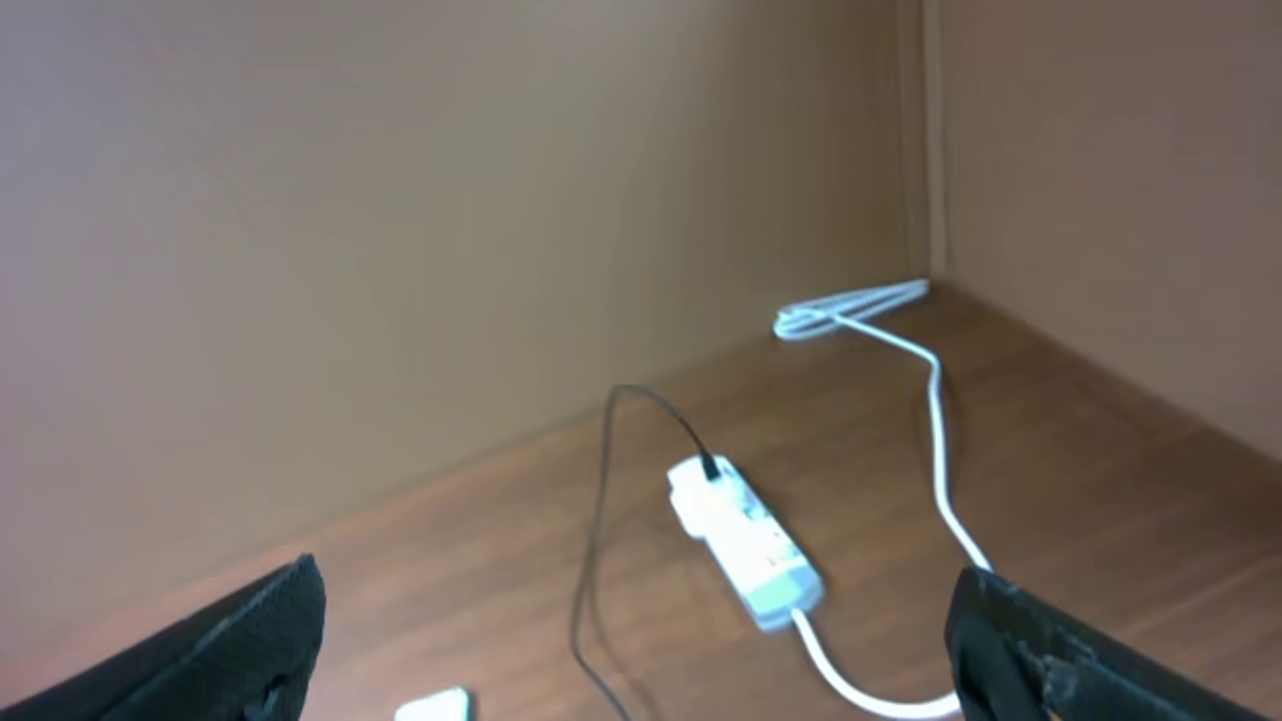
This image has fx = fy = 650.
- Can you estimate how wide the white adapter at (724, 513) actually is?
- Probably around 6.9 cm.
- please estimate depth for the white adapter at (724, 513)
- It's 61.1 cm away.
